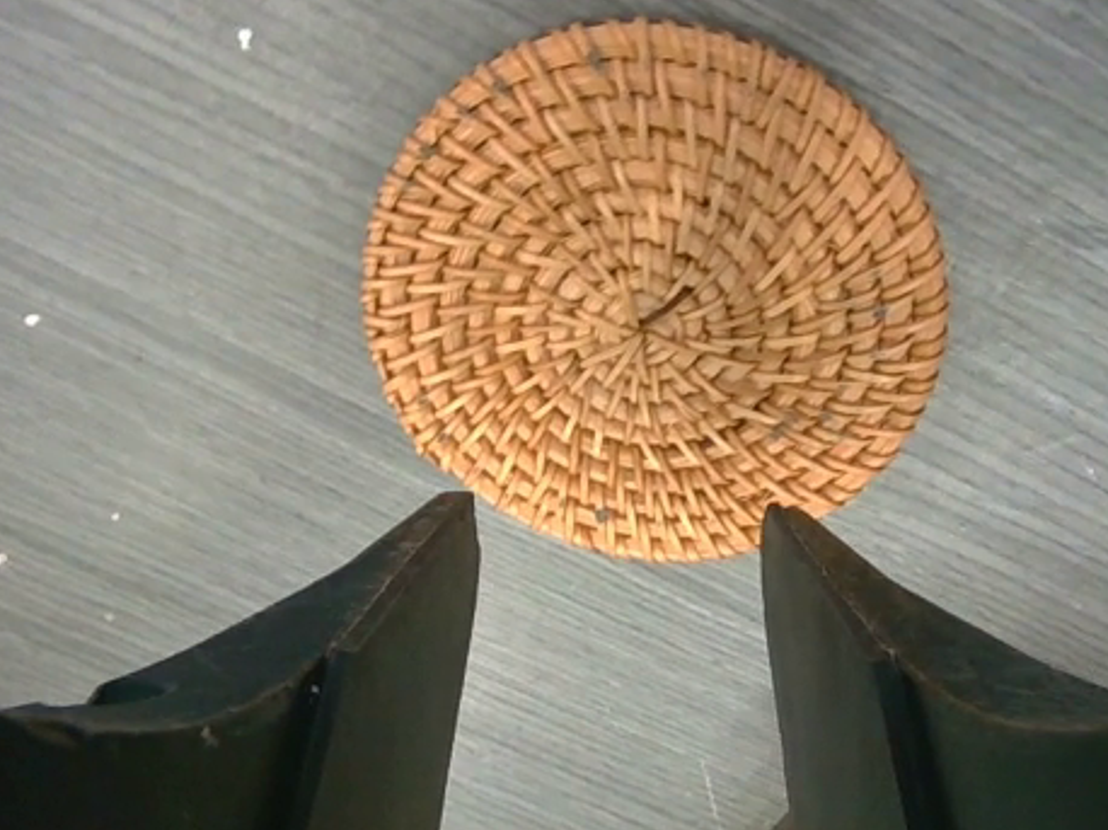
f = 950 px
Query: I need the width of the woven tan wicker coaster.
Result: 0.097 meters
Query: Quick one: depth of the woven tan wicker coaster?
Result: 0.155 meters
